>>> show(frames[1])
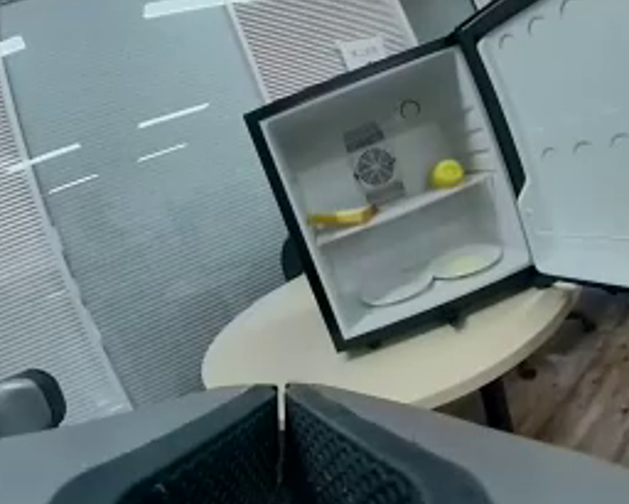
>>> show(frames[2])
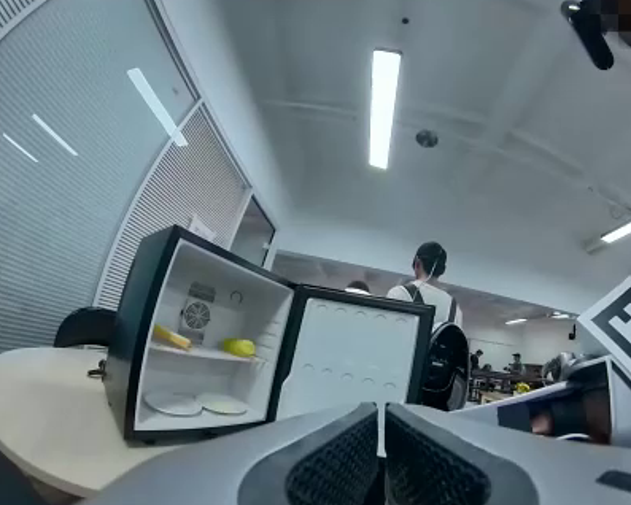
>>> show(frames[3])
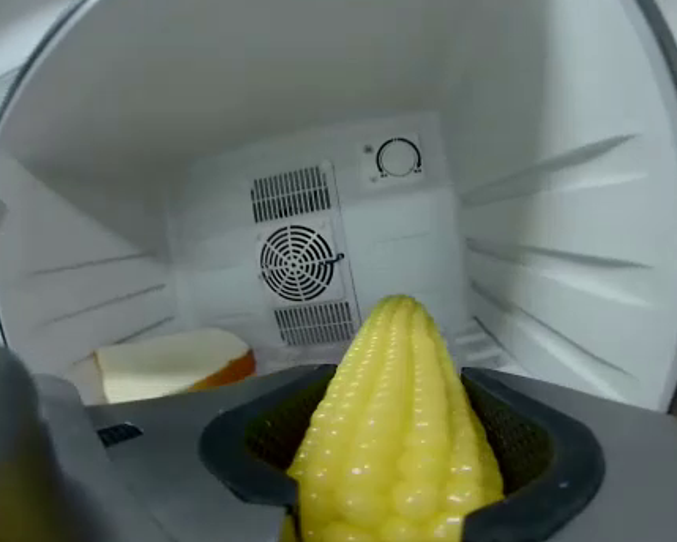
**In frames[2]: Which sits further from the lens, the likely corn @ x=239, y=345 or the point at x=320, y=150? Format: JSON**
{"estimate": "point at x=320, y=150"}

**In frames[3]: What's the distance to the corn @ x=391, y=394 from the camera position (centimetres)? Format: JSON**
{"estimate_cm": 8.9}

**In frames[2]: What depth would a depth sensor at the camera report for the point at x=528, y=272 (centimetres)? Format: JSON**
{"estimate_cm": 270.9}

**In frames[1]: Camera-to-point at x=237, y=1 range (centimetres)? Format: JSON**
{"estimate_cm": 162.0}

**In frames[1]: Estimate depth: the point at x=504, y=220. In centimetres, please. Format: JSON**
{"estimate_cm": 68.2}

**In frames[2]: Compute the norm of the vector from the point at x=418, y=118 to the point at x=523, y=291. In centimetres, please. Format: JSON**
{"estimate_cm": 287.6}

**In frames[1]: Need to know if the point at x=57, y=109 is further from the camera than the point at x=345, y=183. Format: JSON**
{"estimate": true}

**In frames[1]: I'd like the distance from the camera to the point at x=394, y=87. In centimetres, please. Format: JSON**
{"estimate_cm": 69.9}

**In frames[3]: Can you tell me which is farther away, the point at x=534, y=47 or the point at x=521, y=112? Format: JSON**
{"estimate": "point at x=521, y=112"}

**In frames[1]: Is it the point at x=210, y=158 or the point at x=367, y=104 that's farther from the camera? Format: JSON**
{"estimate": "point at x=210, y=158"}

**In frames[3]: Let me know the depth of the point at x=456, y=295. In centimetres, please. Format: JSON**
{"estimate_cm": 22.8}

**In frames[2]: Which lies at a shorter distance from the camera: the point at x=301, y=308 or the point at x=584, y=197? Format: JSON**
{"estimate": "point at x=301, y=308"}

